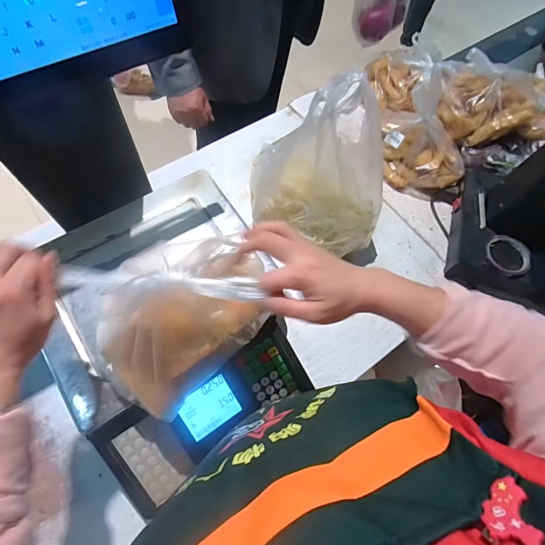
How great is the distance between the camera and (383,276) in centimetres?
37.0

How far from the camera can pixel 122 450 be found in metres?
0.50

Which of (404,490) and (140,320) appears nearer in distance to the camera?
(404,490)

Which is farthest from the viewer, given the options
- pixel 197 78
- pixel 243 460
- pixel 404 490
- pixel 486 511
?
pixel 197 78

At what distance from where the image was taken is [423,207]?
0.82 m

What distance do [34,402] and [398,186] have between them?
83.5 centimetres

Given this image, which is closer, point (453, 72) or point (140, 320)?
point (140, 320)

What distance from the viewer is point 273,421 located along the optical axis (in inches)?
14.51

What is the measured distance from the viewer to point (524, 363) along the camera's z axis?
32.3 centimetres

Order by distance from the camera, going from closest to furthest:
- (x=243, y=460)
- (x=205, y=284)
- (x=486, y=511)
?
1. (x=486, y=511)
2. (x=243, y=460)
3. (x=205, y=284)

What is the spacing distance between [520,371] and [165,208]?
1.720ft

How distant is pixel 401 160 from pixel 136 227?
58.9cm

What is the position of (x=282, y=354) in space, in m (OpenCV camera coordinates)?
(0.016, 0.132, 0.577)

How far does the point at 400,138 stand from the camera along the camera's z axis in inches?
31.06

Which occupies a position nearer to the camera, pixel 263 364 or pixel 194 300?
pixel 194 300

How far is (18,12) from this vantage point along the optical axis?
321mm

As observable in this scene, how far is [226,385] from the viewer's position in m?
0.55

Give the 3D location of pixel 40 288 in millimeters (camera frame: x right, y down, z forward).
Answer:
(-223, 15, 344)

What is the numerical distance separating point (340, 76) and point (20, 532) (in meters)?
0.61

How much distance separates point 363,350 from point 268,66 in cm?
68.5

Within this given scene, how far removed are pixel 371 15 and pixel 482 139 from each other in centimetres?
51.3

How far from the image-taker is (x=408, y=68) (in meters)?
0.89

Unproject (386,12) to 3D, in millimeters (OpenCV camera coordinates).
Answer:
(320, -727, 1003)
